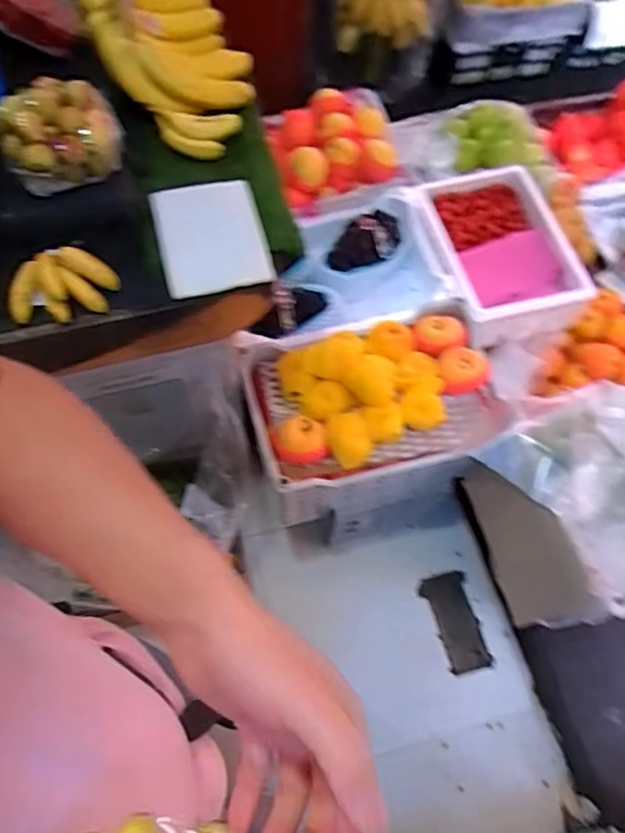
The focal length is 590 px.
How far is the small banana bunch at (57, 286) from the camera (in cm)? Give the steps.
Endpoints: (7, 305), (120, 279)
Physical size: about 15.9 cm
Size in the image = sqrt((120 - 7)^2 + (305 - 279)^2) = 116 px
Distance = focal length * physical size / size in the image = 590 * 15.9 / 116 = 80.9 cm
